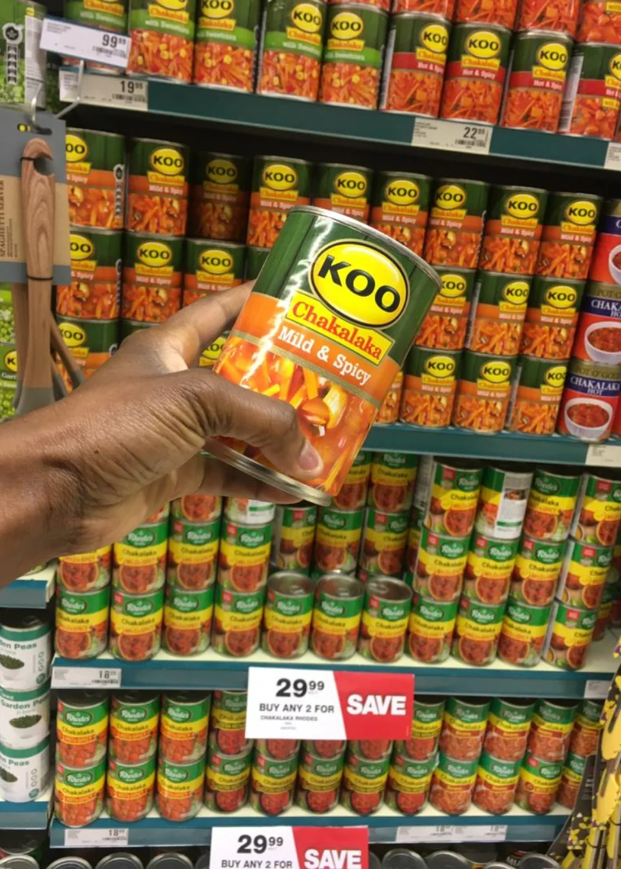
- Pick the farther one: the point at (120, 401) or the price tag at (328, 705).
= price tag at (328, 705)
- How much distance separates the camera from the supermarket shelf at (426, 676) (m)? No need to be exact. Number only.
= 1.7
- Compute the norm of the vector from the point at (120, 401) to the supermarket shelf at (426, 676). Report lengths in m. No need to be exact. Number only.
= 0.8
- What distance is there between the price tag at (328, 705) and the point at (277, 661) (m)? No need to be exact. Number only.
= 0.1
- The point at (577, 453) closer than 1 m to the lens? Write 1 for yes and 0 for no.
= 0
